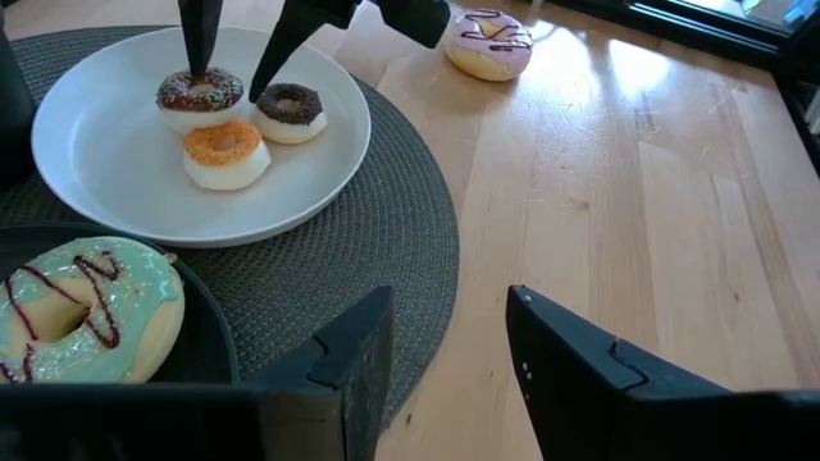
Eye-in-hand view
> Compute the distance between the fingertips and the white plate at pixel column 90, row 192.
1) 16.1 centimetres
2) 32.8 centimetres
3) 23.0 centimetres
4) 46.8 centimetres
3
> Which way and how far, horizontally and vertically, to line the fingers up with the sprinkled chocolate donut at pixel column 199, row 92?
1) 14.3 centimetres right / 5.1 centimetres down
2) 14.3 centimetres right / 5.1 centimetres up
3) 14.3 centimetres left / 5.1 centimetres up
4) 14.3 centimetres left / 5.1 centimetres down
3
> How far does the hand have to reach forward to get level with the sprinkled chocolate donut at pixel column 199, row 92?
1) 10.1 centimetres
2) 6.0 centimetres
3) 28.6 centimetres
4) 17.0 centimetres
4
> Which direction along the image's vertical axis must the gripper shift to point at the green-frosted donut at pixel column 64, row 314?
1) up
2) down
2
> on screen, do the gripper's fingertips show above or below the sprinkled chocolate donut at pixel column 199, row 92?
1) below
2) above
1
